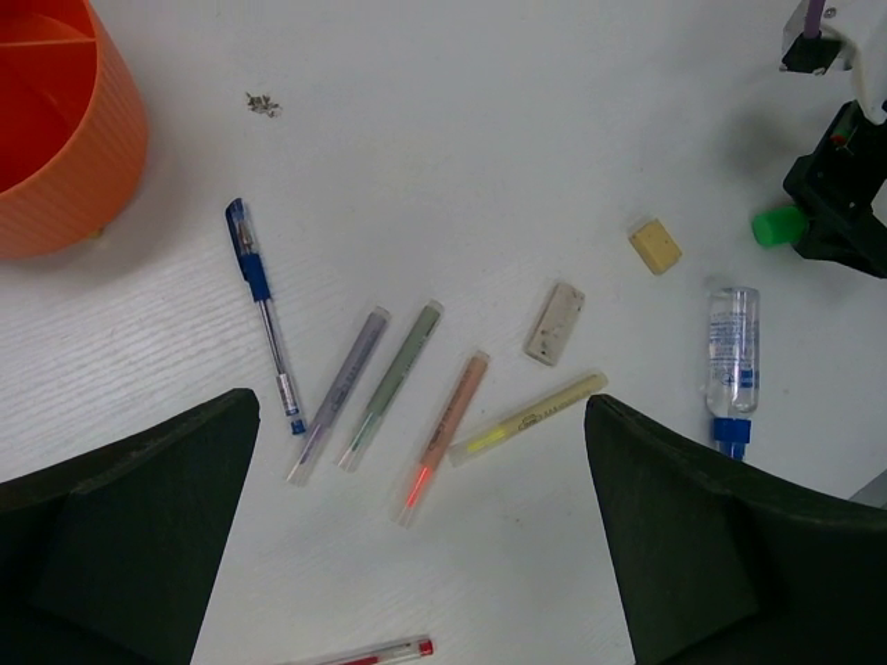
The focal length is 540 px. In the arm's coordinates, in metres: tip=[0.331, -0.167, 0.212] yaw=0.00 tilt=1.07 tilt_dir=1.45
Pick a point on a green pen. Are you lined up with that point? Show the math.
Green pen: pixel (380, 402)
Where the gripper would land if lowered straight down: (362, 421)
Gap right in the picture ≈ 0.010 m
Gap up in the picture ≈ 0.011 m
Picture right, in the arm's axes = (cos(yaw), sin(yaw)) = (cos(0.00), sin(0.00)) = (1.000, 0.000)
Picture up, in the arm's axes = (-sin(yaw), cos(yaw)) = (0.000, 1.000)
Move = gap right × picture right + gap up × picture up = 0.010 × (1.000, 0.000) + 0.011 × (0.000, 1.000) = (0.010, 0.011) m
Goal = tip + move = (0.331, -0.167) + (0.010, 0.011) = (0.341, -0.156) m
Length of the move = √(0.010² + 0.011²) = 0.015 m
Lined up (within 0.02 m)? 0.015 < 0.02, so yes
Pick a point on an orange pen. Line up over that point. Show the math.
Orange pen: pixel (476, 367)
Where the gripper would land if lowered straight down: (362, 421)
Gap right in the picture ≈ 0.070 m
Gap up in the picture ≈ 0.034 m
Picture right, in the arm's axes = (cos(yaw), sin(yaw)) = (cos(0.00), sin(0.00)) = (1.000, 0.000)
Picture up, in the arm's axes = (-sin(yaw), cos(yaw)) = (0.000, 1.000)
Move = gap right × picture right + gap up × picture up = 0.070 × (1.000, 0.000) + 0.034 × (0.000, 1.000) = (0.070, 0.034) m
Goal = tip + move = (0.331, -0.167) + (0.070, 0.034) = (0.401, -0.133) m
Length of the move = √(0.070² + 0.034²) = 0.078 m
Lined up to begin with (within 0.02 m)? 0.078 ≥ 0.02, so no
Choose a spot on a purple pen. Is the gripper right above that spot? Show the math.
Purple pen: pixel (377, 322)
Where the gripper would land if lowered straight down: (362, 421)
Gap right in the picture ≈ 0.007 m
Gap up in the picture ≈ 0.061 m
Picture right, in the arm's axes = (cos(yaw), sin(yaw)) = (cos(0.00), sin(0.00)) = (1.000, 0.000)
Picture up, in the arm's axes = (-sin(yaw), cos(yaw)) = (0.000, 1.000)
Move = gap right × picture right + gap up × picture up = 0.007 × (1.000, 0.000) + 0.061 × (0.000, 1.000) = (0.007, 0.061) m
Goal = tip + move = (0.331, -0.167) + (0.007, 0.061) = (0.338, -0.106) m
Length of the move = √(0.007² + 0.061²) = 0.061 m
Lined up (within 0.02 m)? 0.061 ≥ 0.02, so no
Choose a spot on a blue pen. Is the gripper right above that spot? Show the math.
Blue pen: pixel (236, 214)
Where the gripper would land if lowered straight down: (362, 421)
Gap right in the picture ≈ -0.082 m
Gap up in the picture ≈ 0.125 m
Picture right, in the arm's axes = (cos(yaw), sin(yaw)) = (cos(0.00), sin(0.00)) = (1.000, 0.000)
Picture up, in the arm's axes = (-sin(yaw), cos(yaw)) = (0.000, 1.000)
Move = gap right × picture right + gap up × picture up = -0.082 × (1.000, 0.000) + 0.125 × (0.000, 1.000) = (-0.082, 0.125) m
Goal = tip + move = (0.331, -0.167) + (-0.082, 0.125) = (0.249, -0.042) m
Length of the move = √((-0.082)² + 0.125²) = 0.149 m
Lined up (within 0.02 m)? 0.149 ≥ 0.02, so no
